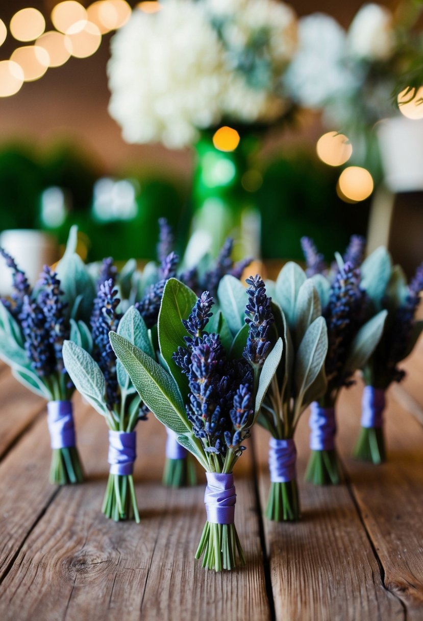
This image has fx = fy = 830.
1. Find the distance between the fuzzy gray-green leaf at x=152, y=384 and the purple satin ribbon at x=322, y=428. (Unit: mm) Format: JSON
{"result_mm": 140}
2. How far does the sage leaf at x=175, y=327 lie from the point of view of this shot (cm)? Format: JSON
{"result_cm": 41.6}
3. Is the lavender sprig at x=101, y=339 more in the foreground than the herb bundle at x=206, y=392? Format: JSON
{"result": false}
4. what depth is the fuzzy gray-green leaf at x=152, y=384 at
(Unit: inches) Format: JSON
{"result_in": 15.9}
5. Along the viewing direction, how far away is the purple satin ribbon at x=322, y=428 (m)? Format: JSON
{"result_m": 0.500}
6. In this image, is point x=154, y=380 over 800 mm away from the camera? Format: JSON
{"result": false}
